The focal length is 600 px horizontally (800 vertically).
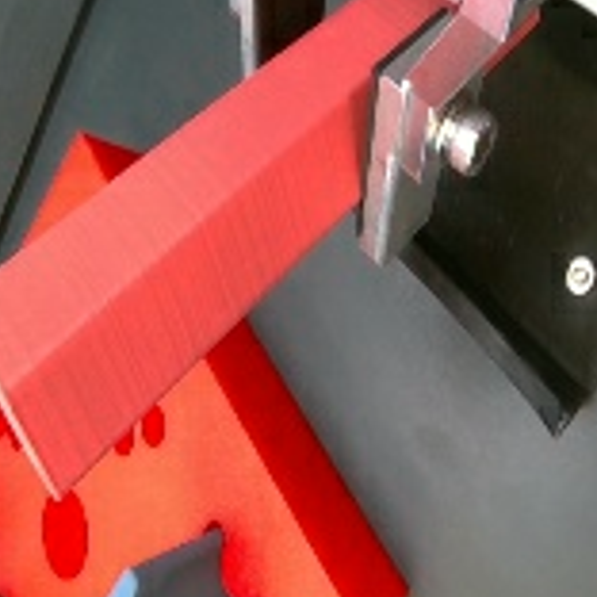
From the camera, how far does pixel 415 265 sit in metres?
0.209

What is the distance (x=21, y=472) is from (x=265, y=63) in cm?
25.3

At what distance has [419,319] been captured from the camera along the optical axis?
0.266 metres

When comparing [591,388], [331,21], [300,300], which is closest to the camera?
[331,21]

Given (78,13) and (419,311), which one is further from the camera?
(78,13)

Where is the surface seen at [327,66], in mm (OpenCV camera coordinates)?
(6, -39, 134)

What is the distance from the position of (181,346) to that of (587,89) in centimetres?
18.6

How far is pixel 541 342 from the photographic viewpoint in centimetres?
23.3

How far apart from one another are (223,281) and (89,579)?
0.224 m

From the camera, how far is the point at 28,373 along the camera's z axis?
9.4 centimetres

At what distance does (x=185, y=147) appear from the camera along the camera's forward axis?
121mm

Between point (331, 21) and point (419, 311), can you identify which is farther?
point (419, 311)

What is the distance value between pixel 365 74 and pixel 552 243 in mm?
131

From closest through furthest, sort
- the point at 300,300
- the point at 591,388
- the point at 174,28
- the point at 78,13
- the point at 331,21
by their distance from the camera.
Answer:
1. the point at 331,21
2. the point at 591,388
3. the point at 300,300
4. the point at 174,28
5. the point at 78,13

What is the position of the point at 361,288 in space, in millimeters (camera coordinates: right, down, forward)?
(29, -3, 280)

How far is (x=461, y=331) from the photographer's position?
0.256m

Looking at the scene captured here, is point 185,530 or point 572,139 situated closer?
point 572,139

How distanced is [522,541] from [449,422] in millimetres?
45

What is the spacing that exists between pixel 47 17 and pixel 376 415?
10.85 inches

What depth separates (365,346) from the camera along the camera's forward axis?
0.278m

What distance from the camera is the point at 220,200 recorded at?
0.113m

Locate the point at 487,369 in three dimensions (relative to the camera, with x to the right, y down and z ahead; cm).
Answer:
(7.9, 2.2, 25.0)

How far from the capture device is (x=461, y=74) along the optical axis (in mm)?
113
